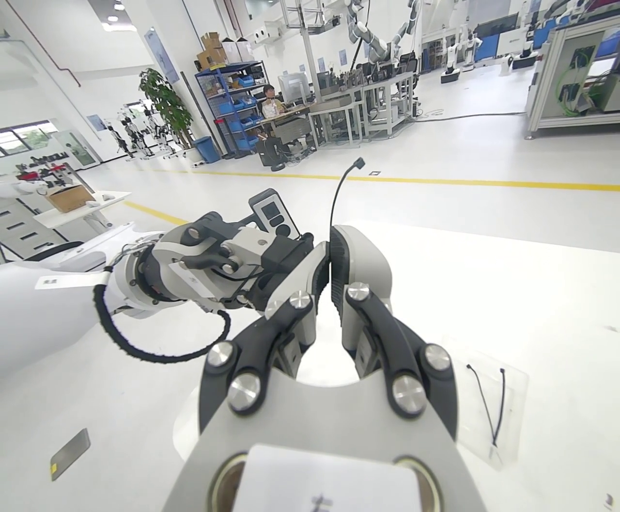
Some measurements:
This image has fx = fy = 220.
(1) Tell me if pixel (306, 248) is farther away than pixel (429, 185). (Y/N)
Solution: N
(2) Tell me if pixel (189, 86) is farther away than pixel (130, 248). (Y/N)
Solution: Y
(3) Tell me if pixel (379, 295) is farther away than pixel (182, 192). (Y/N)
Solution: N
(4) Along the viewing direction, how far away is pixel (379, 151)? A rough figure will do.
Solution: 329 cm
